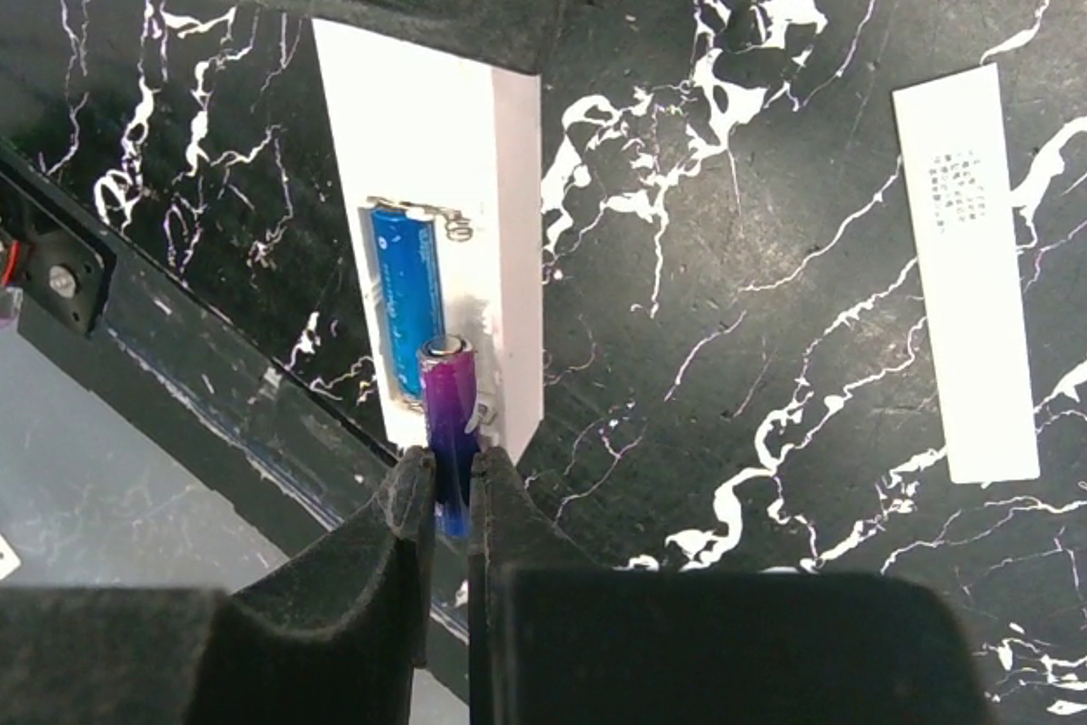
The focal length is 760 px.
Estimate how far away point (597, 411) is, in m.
0.345
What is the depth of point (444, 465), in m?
0.140
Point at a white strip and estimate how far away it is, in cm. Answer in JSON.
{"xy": [950, 117], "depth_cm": 23.9}
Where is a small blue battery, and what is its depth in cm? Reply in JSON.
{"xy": [402, 233], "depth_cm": 12.7}
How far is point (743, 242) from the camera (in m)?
0.286
